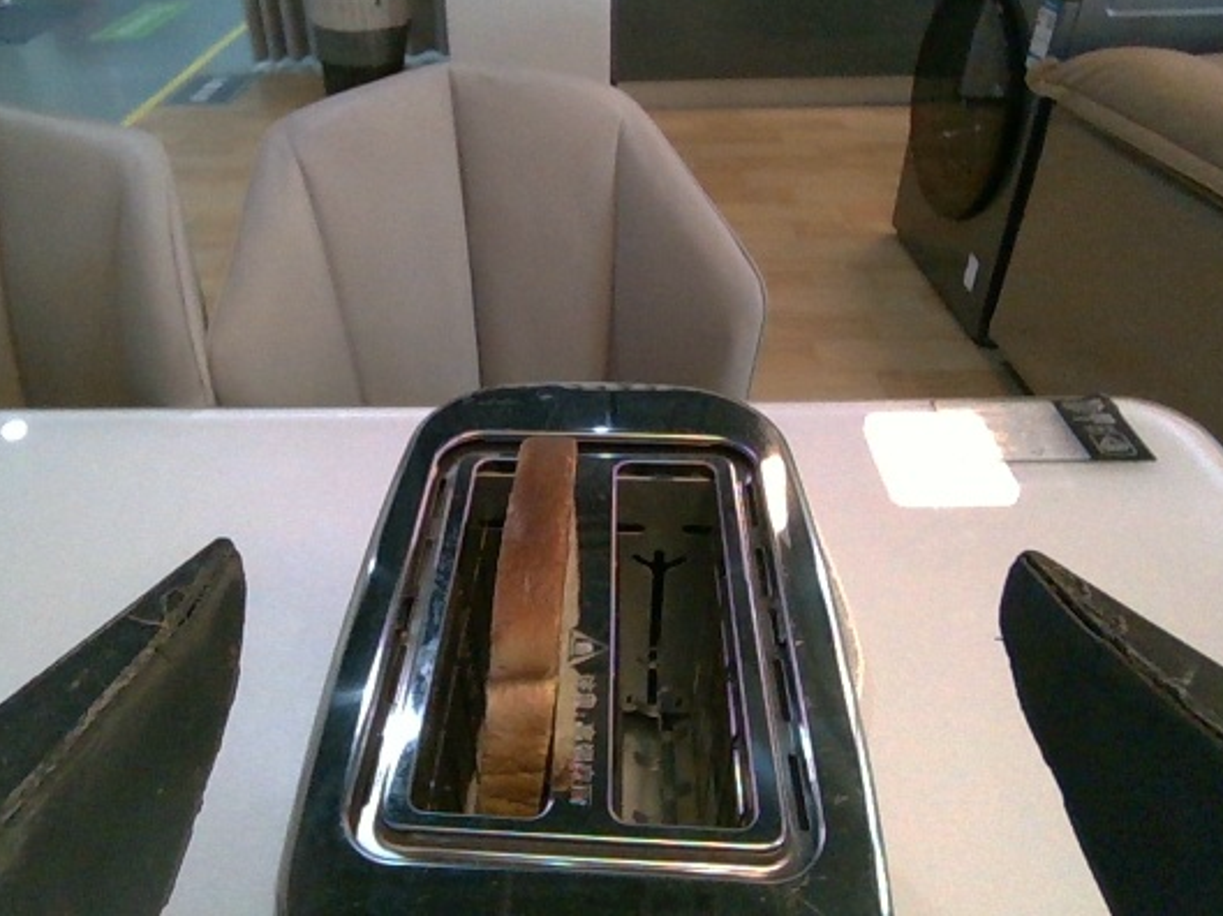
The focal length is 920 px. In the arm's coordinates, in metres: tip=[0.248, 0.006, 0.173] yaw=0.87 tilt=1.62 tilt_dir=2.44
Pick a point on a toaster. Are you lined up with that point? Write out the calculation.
Toaster: at (593, 824)
Where the gripper would land if lowered straight down: below the image
Offset right in the image ≈ -0.001 m
Offset up in the image ≈ 0.072 m
Image right, in the arm's axes = (cos(yaw), sin(yaw)) = (cos(0.87), sin(0.87)) = (0.645, 0.764)
Image up, in the arm's axes = (-sin(yaw), cos(yaw)) = (-0.764, 0.645)
Move = offset right · image right + offset up · image up = -0.001 · (0.645, 0.764) + 0.072 · (-0.764, 0.645) = (-0.056, 0.046) m
Goal = tip + move = (0.248, 0.006) + (-0.056, 0.046) = (0.192, 0.052) m
Distance to move = √((-0.056)² + 0.046²) = 0.072 m
Lined up (within 0.02 m)? 0.072 ≥ 0.02, so no
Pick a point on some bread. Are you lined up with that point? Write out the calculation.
Bread: at (530, 616)
Where the gripper would land if lowered straight down: below the image
Offset right in the image ≈ -0.016 m
Offset up in the image ≈ 0.108 m
Image right, in the arm's axes = (cos(yaw), sin(yaw)) = (cos(0.87), sin(0.87)) = (0.645, 0.764)
Image up, in the arm's axes = (-sin(yaw), cos(yaw)) = (-0.764, 0.645)
Move = offset right · image right + offset up · image up = -0.016 · (0.645, 0.764) + 0.108 · (-0.764, 0.645) = (-0.093, 0.057) m
Goal = tip + move = (0.248, 0.006) + (-0.093, 0.057) = (0.155, 0.063) m
Distance to move = √((-0.093)² + 0.057²) = 0.109 m
Lined up (within 0.02 m)? 0.109 ≥ 0.02, so no
